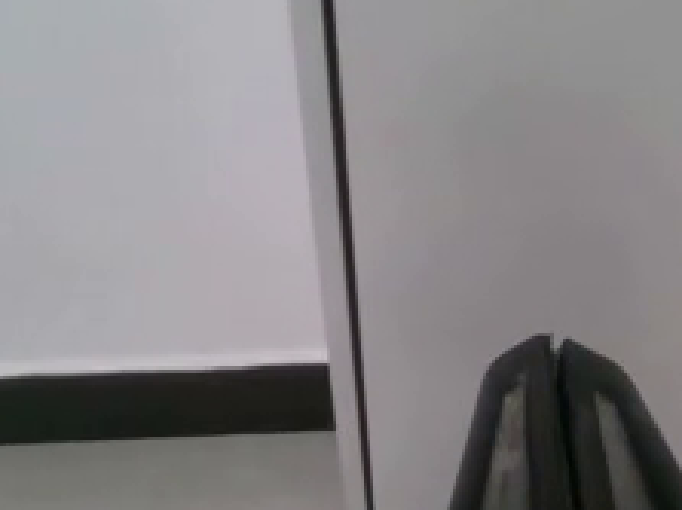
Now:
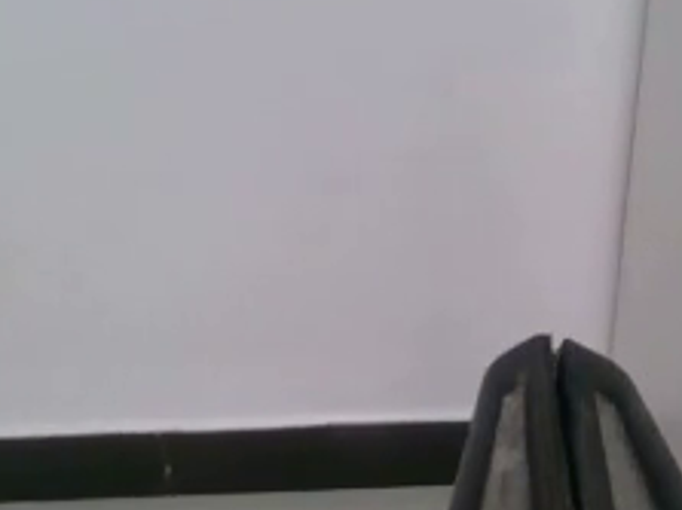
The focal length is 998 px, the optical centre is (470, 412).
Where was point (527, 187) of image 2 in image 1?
[187, 86]
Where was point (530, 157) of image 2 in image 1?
[182, 45]
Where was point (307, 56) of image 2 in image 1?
out of view
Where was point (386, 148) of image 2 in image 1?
out of view
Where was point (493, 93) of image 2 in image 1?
out of view
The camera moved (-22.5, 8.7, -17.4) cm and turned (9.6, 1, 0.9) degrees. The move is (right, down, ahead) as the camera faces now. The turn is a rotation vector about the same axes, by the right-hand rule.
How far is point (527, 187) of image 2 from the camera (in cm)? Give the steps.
Same point in image 1: (187, 86)
Lens distortion: small
With the camera's turn undone = (187, 86) rotated by (-9.6, -1, -0.9) degrees = (176, 266)
Parallax in x = 176 - 527 = -351 px
Pixels from centre = 176 - 470 = -294 px
Depth = (focal length · move right - pixels from centre · move ahead) / parallax = (998 · (-22.5) - (-294) · (-17.4)) / (-351) = (-22455 - 5115.6) / (-351) = -27570.6 / (-351) = 78.5 cm
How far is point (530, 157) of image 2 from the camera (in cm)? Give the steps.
Same point in image 1: (182, 45)
Lens distortion: small
With the camera's turn undone = (182, 45) rotated by (-9.6, -1, -0.9) degrees = (172, 228)
Parallax in x = 172 - 530 = -358 px
Pixels from centre = 172 - 470 = -298 px
Depth = (focal length · move right - pixels from centre · move ahead) / parallax = (998 · (-22.5) - (-298) · (-17.4)) / (-358) = (-22455 - 5185.2) / (-358) = -27640.2 / (-358) = 77.2 cm
